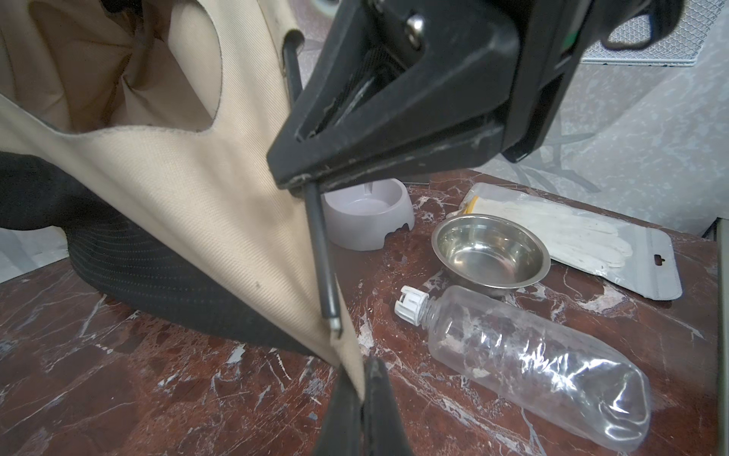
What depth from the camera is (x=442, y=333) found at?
23.0cm

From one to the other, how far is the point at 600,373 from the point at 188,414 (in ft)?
1.103

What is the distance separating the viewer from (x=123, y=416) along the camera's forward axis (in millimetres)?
235

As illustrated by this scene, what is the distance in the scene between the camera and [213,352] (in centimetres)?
27.9

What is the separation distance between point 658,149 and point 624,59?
0.176m

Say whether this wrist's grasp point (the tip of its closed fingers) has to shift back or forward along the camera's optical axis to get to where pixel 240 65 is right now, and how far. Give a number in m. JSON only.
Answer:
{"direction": "forward", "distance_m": 0.025}

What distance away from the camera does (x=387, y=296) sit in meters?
0.324

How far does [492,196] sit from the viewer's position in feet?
1.563

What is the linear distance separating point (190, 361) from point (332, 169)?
296 millimetres

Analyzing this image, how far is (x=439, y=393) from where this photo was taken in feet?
0.768

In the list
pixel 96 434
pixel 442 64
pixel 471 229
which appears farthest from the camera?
pixel 471 229

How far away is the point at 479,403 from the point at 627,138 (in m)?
0.504

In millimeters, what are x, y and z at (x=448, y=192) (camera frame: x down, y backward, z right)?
(-65, -521, 176)

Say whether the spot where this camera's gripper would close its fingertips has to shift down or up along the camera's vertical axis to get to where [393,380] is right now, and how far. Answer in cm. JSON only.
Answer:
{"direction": "down", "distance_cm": 8.8}

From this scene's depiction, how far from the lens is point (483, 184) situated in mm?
516

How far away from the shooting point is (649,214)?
0.457 metres

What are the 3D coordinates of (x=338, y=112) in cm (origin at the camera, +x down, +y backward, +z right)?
(-4.2, -10.0, -1.0)

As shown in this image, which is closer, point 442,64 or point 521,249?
point 442,64

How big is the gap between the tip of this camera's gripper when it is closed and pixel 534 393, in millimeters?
179

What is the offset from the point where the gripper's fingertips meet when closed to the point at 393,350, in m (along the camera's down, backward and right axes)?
(0.070, -0.172, 0.032)

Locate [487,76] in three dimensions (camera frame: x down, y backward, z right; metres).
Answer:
(-0.033, -0.060, 0.029)

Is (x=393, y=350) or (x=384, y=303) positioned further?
(x=384, y=303)

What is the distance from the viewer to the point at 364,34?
0.090 meters

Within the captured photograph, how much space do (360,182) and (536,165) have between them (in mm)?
610

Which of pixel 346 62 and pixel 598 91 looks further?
pixel 598 91

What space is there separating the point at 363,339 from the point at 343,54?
0.257 meters

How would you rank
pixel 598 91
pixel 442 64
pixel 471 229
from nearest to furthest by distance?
pixel 442 64 < pixel 471 229 < pixel 598 91
